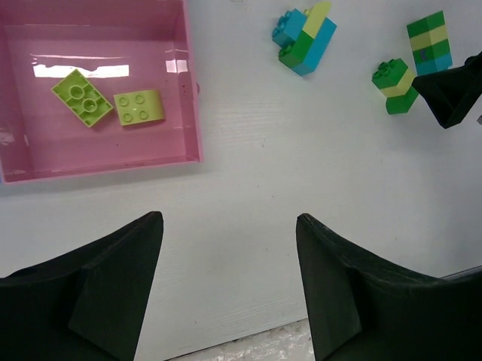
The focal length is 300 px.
Q1. After exchanging the two side halves of this picture, would the right half contain the dark green lego at 390,71?
A1. no

Q2. To move the pink tray at 129,45 toward the middle of the image, do I slide it right or left?
A2. right

